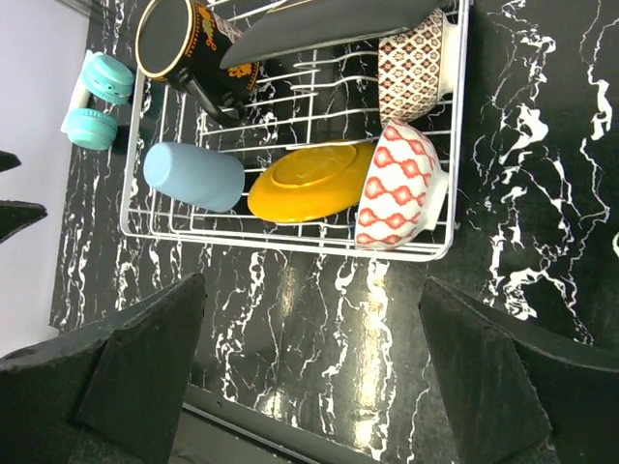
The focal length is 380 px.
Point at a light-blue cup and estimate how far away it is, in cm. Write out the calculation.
Pixel: (203, 178)
Edges: (145, 159), (243, 190)
Span in pixels = √((243 − 145)² + (190 − 159)²) = 103 px
Physical span ≈ 12.1 cm
Distance = focal length × physical span / span in pixels = 380 × 12.1 / 103 = 44.6 cm
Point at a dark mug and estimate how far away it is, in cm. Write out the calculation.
Pixel: (184, 41)
Edges: (177, 89), (223, 19)
Span in pixels = √((223 − 177)² + (89 − 19)²) = 84 px
Physical span ≈ 9.7 cm
Distance = focal length × physical span / span in pixels = 380 × 9.7 / 84 = 43.9 cm
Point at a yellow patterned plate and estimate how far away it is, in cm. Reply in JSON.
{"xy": [312, 184], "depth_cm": 33.9}
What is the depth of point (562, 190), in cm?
33.1
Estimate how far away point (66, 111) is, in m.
0.788
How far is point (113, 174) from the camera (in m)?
0.700
